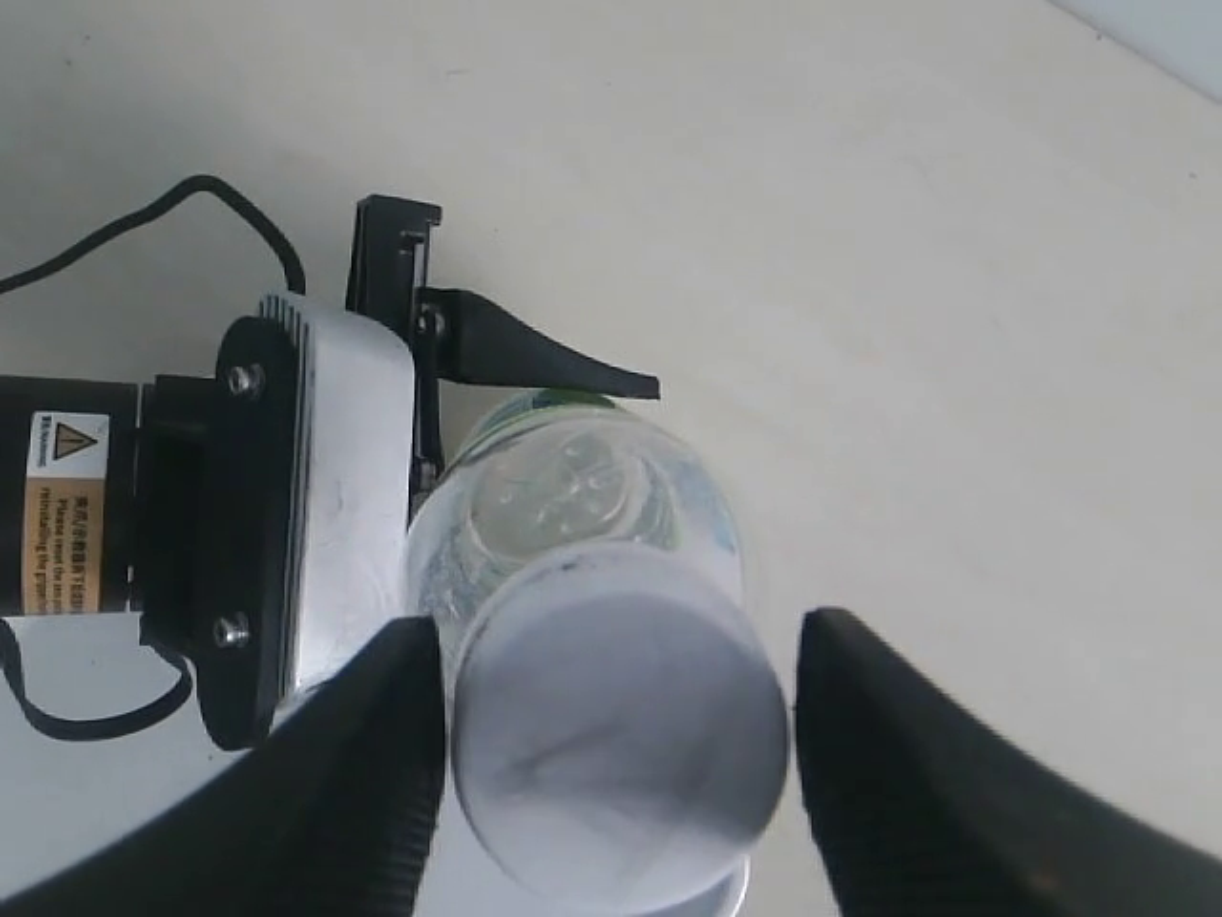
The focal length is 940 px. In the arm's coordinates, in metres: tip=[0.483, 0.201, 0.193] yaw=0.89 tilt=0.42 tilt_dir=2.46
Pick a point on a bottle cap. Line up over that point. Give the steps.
Bottle cap: pixel (621, 738)
Where the gripper would land: (620, 686)
Error right in the picture ≈ -0.001 m
Error up in the picture ≈ -0.002 m
Picture right, in the arm's axes = (cos(yaw), sin(yaw)) = (cos(0.89), sin(0.89)) = (0.629, 0.777)
Picture up, in the arm's axes = (-sin(yaw), cos(yaw)) = (-0.777, 0.629)
Move = error right · picture right + error up · picture up = -0.001 · (0.629, 0.777) + (-0.002) · (-0.777, 0.629) = (0.001, -0.002) m
Target = tip + move = (0.483, 0.201) + (0.001, -0.002) = (0.484, 0.199) m
Length of the move = √(0.001² + (-0.002)²) = 0.002 m
Lined up before moving (within 0.02 m)? 0.002 < 0.02, so yes
